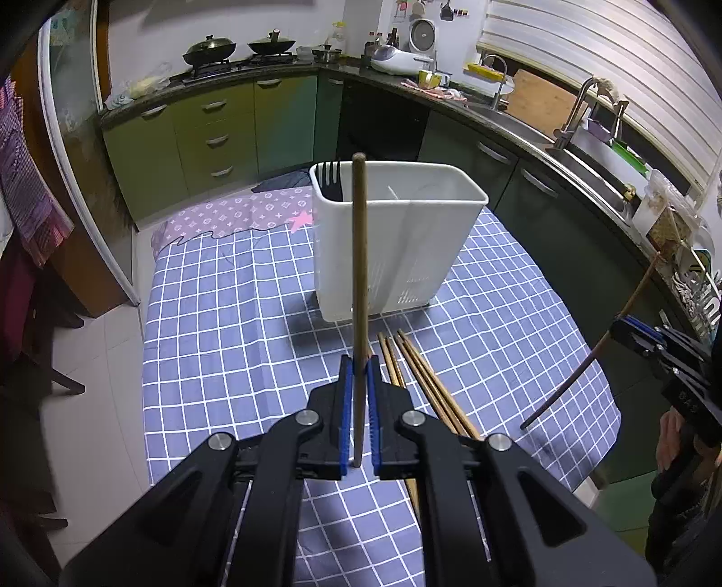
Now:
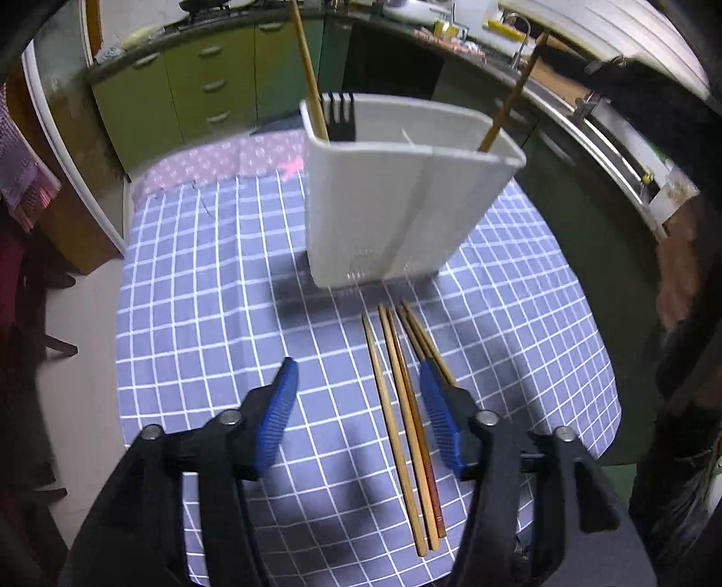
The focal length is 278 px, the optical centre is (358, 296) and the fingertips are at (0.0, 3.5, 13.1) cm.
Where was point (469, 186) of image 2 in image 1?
[439, 227]
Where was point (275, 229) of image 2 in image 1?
[287, 274]
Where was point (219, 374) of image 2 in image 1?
[241, 395]
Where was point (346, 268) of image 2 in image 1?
[350, 304]
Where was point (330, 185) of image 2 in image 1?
[335, 235]
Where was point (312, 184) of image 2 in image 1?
[321, 235]
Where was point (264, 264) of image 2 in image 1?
[278, 303]
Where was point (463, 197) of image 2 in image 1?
[440, 238]
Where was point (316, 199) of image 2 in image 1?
[323, 247]
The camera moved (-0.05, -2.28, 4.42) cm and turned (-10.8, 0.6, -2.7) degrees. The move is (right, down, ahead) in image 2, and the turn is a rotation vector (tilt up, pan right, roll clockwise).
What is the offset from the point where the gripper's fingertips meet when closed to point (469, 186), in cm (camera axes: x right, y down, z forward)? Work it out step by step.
In image 1: (439, 227)
Lens distortion: too large to triangulate
Depth ≈ 16.1 cm
Right of the camera ≈ 7.2 cm
Down from the camera ≈ -7.2 cm
Offset = (right, down, depth) - fingertips = (7.2, -7.2, 16.1) - (0.0, 3.5, 13.1) = (7.2, -10.7, 3.0) cm
Would closing now pinch that exact spot? no
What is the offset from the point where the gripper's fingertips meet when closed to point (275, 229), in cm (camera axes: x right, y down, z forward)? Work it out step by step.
In image 1: (287, 274)
Lens distortion: too large to triangulate
Depth ≈ 28.3 cm
Right of the camera ≈ -8.8 cm
Down from the camera ≈ -7.2 cm
Offset = (right, down, depth) - fingertips = (-8.8, -7.2, 28.3) - (0.0, 3.5, 13.1) = (-8.8, -10.7, 15.2) cm
Would closing now pinch that exact spot? no
